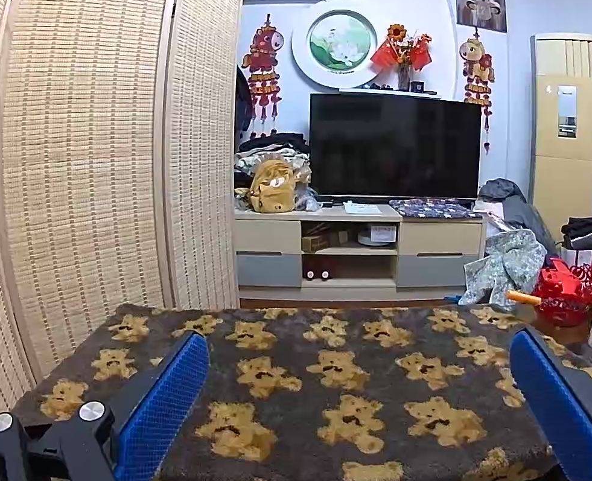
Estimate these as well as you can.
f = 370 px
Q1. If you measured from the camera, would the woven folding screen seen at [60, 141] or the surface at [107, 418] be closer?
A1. The surface at [107, 418].

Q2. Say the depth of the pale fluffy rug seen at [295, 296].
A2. I don't see any pale fluffy rug in this image.

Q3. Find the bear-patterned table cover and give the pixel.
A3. [337, 382]

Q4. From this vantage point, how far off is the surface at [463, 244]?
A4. 6.1 feet.

